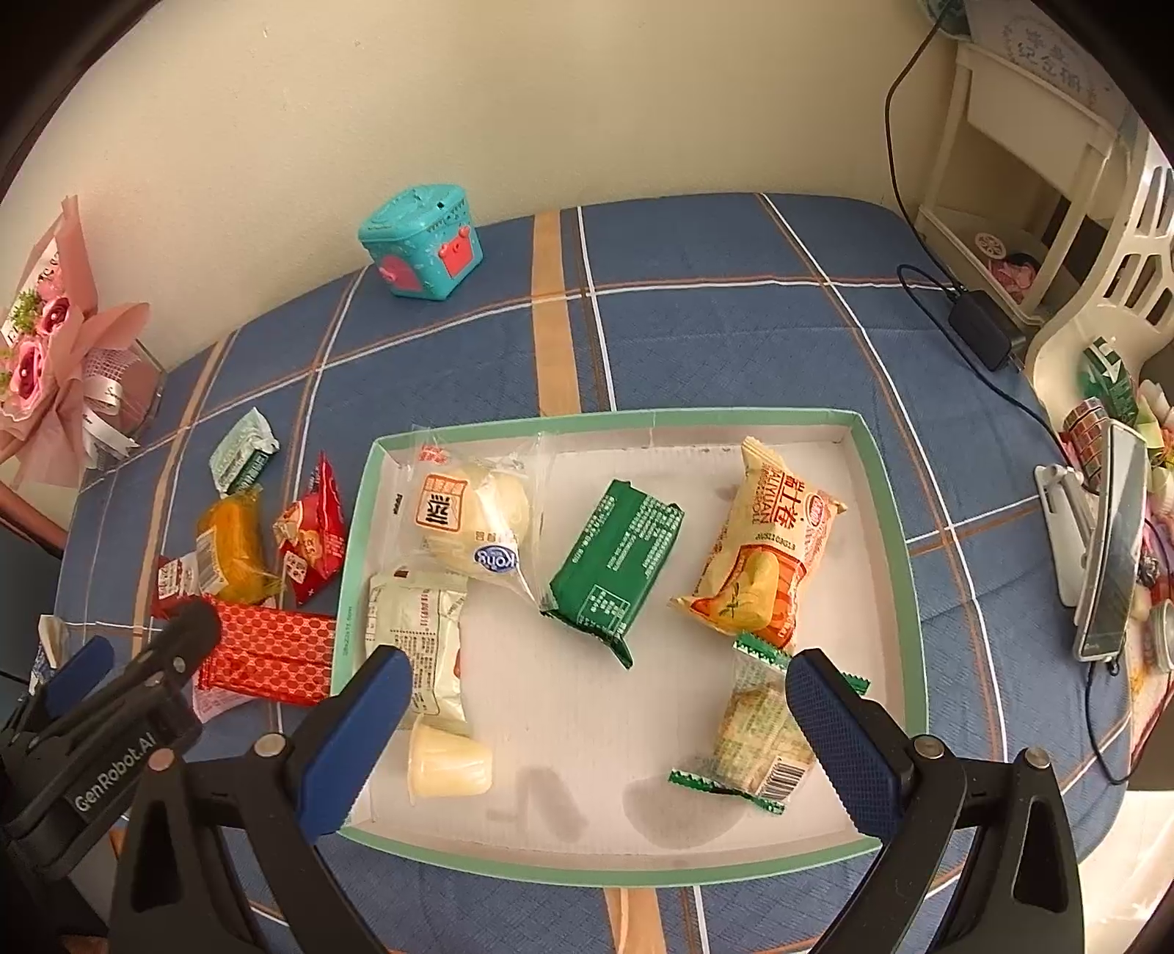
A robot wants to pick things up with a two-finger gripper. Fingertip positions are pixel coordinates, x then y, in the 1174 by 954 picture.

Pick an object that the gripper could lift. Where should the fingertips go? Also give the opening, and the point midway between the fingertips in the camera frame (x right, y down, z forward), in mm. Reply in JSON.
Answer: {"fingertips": [[444, 592], [511, 467]], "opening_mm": 74, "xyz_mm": [-59, 5, 223]}

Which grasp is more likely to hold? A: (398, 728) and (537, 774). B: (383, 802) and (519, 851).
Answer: A

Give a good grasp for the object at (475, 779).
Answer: [[395, 737], [539, 776]]

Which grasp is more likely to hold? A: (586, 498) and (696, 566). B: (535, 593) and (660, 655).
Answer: A

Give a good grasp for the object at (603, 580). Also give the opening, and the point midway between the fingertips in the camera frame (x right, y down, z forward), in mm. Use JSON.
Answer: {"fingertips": [[571, 520], [695, 568]], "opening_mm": 69, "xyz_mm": [19, 14, 229]}

